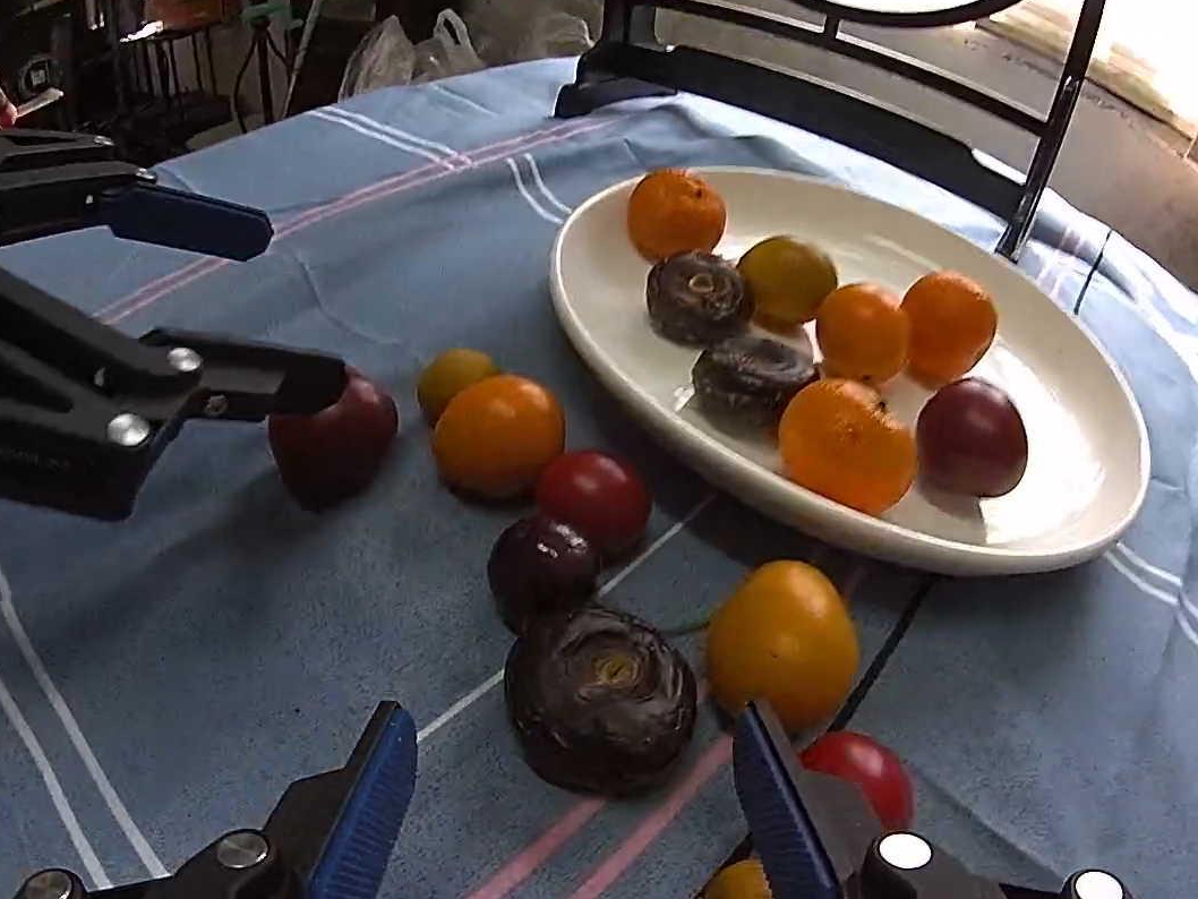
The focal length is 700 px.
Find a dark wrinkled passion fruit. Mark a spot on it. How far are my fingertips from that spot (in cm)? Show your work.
Where the fingertips would meet: pixel (582, 731), depth ≈ 12.9 cm
Dark wrinkled passion fruit: pixel (601, 700), depth ≈ 14.5 cm
Ahead = object depth − fingertip depth = 14.5 − 12.9 = 1.6 cm
Right of the fingertips ≈ 0.4 cm
Down from the fingertips ≈ -0.2 cm
Straight-line distance = √(ahead² + right² + down²) = √(1.6² + 0.4² + (-0.2)²) = 1.7 cm
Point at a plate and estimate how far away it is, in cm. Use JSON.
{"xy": [1079, 496], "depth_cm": 21.0}
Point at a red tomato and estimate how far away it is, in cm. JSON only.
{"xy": [853, 756], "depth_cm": 13.6}
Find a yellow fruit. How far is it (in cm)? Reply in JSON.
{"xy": [784, 639], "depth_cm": 15.0}
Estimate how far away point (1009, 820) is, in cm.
14.6
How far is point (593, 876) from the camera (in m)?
0.139
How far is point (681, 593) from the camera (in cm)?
19.1
